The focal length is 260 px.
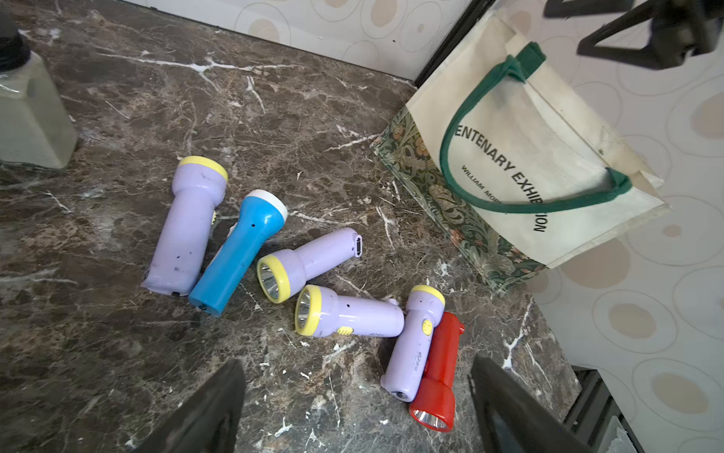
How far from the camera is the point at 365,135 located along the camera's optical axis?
1.559 ft

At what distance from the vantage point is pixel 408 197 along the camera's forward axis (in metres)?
0.460

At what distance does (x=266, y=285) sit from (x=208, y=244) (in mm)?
72

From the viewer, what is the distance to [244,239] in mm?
246

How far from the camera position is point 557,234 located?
0.358 m

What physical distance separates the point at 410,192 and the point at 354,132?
0.139 metres

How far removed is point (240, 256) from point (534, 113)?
1.075 feet

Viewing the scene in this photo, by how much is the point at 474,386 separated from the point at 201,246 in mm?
234

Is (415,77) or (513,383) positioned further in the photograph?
(415,77)

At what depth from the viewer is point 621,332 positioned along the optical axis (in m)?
0.482

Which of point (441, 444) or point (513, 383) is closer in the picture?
point (513, 383)

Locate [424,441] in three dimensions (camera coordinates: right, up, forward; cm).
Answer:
(6.8, -22.0, 28.7)

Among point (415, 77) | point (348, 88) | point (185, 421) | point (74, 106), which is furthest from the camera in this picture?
point (415, 77)

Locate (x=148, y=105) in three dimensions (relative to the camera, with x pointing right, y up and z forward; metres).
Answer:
(-0.246, 0.131, 0.295)

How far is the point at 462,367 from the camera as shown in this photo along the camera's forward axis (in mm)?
358

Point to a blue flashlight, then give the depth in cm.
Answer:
[240,250], 24.0 cm

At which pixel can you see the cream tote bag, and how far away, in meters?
(552, 155), 0.288 meters

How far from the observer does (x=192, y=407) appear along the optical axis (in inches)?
2.72

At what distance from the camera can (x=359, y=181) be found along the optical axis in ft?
1.362
